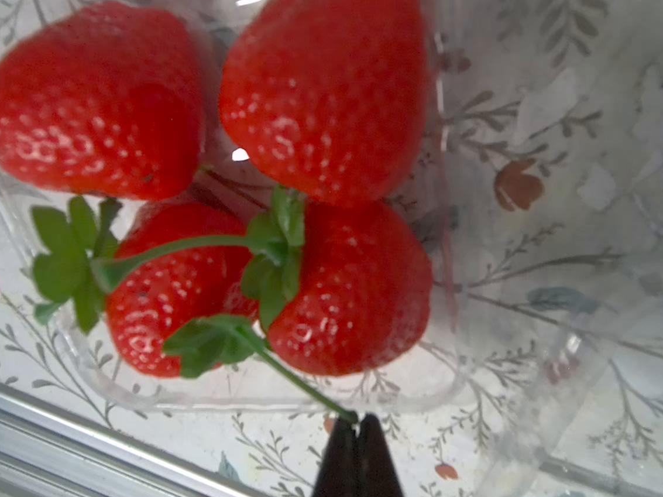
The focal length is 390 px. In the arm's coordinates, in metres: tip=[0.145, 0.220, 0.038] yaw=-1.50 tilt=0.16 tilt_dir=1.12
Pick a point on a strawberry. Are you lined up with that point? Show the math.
Strawberry: at (92, 96)
Spot straight below the gripper: (379, 345)
Gap right in the image ≈ -0.053 m
Gap up in the image ≈ 0.074 m
Image right, in the arm's axes = (cos(yaw), sin(yaw)) = (cos(-1.50), sin(-1.50)) = (0.071, -0.997)
Image up, in the arm's axes = (-sin(yaw), cos(yaw)) = (0.997, 0.071)
Move = gap right × image right + gap up × image up = -0.053 × (0.071, -0.997) + 0.074 × (0.997, 0.071) = (0.070, 0.058) m
Target = tip + move = (0.145, 0.220) + (0.070, 0.058) = (0.215, 0.278) m
Distance to move = √(0.070² + 0.058²) = 0.091 m
Lined up (within 0.02 m)? 0.091 ≥ 0.02, so no
